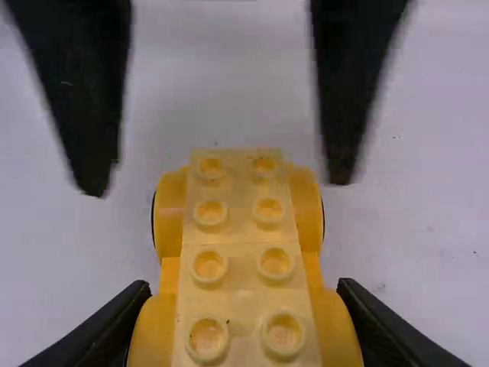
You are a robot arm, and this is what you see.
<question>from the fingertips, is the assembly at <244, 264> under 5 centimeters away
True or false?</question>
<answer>true</answer>
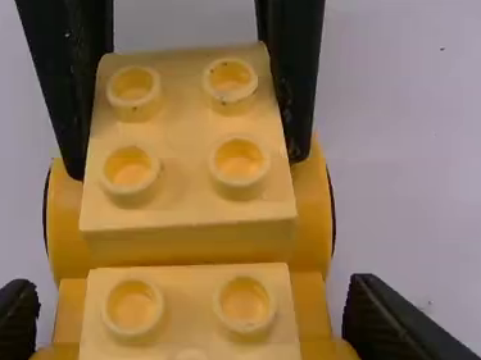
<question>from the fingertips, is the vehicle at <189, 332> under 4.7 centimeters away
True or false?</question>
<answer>true</answer>
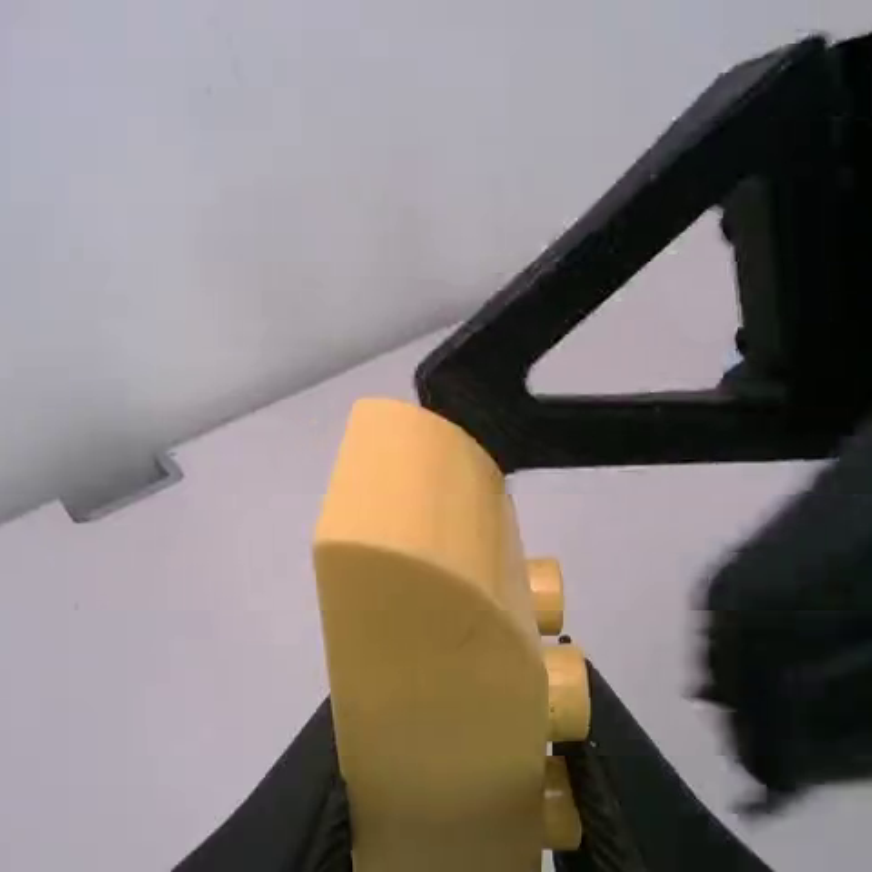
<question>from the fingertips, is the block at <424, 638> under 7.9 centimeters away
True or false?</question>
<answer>true</answer>
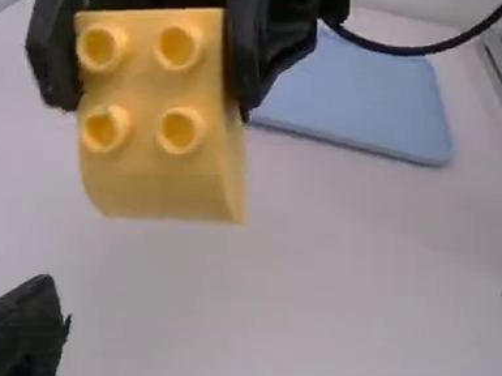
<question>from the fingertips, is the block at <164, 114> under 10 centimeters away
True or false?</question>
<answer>true</answer>
